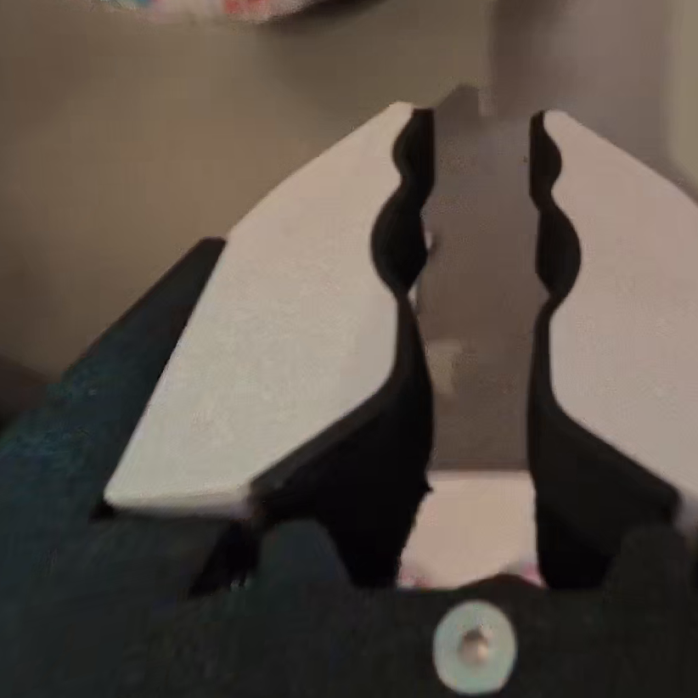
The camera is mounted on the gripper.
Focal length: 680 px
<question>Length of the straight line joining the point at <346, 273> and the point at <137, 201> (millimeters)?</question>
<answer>192 mm</answer>
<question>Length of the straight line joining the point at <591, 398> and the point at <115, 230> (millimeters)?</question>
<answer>229 mm</answer>
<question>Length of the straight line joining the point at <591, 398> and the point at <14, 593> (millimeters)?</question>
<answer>53 mm</answer>
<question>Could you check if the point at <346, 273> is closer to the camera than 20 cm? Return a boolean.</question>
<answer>True</answer>
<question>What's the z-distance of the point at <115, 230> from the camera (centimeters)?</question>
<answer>26.7 cm</answer>
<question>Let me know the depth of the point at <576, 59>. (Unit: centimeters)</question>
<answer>16.9 cm</answer>
